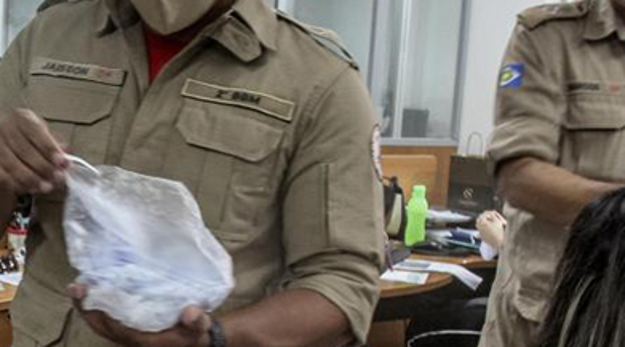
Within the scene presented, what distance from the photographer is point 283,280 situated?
1.80 meters

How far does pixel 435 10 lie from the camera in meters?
7.86

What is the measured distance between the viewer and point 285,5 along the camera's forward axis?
7.20 m

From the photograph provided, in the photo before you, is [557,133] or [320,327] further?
[557,133]

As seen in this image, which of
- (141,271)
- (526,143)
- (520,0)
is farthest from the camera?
(520,0)

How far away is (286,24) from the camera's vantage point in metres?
1.82

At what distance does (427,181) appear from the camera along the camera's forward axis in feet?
19.0

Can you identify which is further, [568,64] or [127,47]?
[568,64]

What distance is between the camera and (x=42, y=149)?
60.9 inches

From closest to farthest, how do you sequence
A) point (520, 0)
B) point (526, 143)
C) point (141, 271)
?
point (141, 271) < point (526, 143) < point (520, 0)

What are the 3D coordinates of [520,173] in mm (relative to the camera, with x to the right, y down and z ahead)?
(422, 1, 2434)

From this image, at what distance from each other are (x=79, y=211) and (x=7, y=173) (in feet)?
0.36

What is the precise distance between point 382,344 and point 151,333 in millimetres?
4008

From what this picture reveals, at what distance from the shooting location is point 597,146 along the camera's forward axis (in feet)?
8.23

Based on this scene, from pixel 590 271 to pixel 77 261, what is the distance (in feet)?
2.38

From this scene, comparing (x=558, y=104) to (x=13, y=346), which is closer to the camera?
(x=13, y=346)

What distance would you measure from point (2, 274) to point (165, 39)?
221 centimetres

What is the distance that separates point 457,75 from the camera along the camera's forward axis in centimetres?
793

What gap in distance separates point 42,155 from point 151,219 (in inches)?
6.7

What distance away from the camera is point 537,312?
7.83 feet

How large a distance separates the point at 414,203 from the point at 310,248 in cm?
345

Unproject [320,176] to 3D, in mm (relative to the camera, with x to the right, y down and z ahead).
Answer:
(11, 5, 1719)

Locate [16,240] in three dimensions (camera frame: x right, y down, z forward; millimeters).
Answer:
(-1040, 236, 4043)
